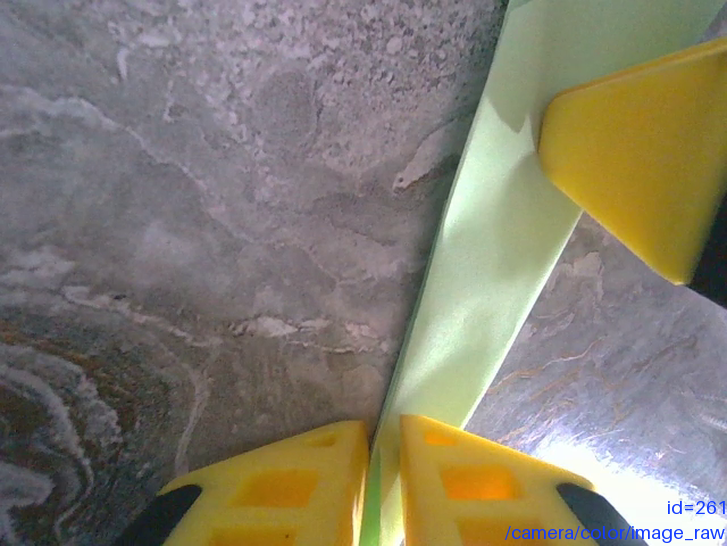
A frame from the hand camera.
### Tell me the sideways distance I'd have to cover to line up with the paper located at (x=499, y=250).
Something like 2.7 cm to the right.

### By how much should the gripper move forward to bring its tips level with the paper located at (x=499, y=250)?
2.1 cm in the pointing direction.

